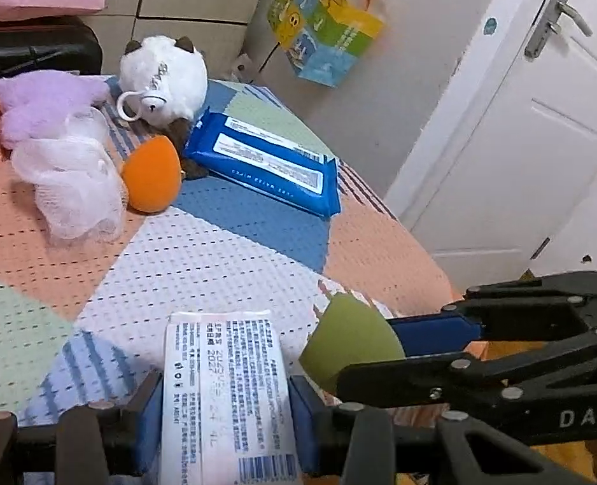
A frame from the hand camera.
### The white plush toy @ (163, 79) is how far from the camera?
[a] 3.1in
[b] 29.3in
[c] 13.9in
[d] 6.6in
[c] 13.9in

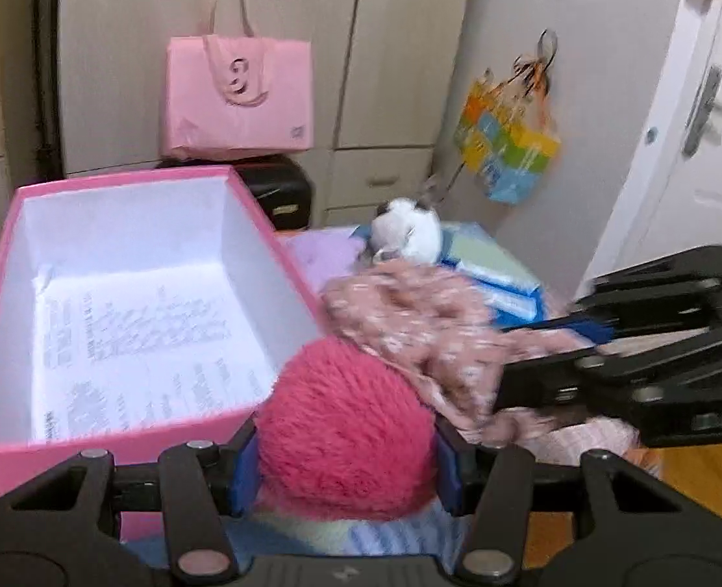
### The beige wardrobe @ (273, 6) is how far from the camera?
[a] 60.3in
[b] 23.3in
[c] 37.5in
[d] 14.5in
[c] 37.5in

